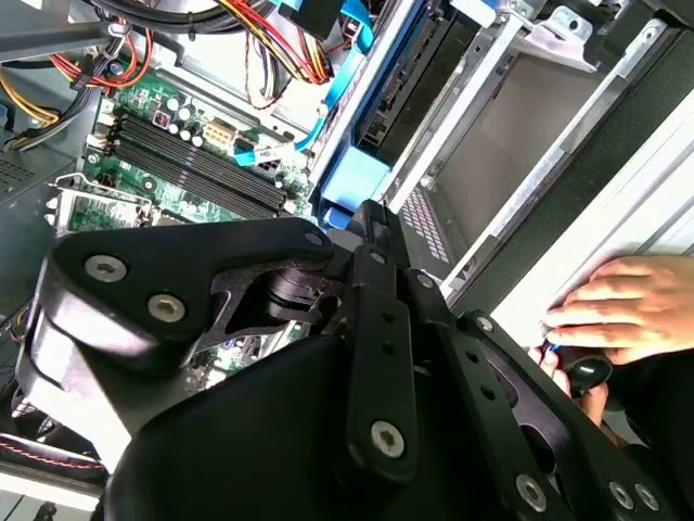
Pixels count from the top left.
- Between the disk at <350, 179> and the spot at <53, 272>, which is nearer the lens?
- the spot at <53, 272>
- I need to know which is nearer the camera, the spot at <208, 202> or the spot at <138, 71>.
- the spot at <138, 71>
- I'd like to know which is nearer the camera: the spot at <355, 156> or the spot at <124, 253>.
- the spot at <124, 253>
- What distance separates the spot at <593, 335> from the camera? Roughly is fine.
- 0.38 m
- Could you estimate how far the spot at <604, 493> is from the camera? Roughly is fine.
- 0.08 m
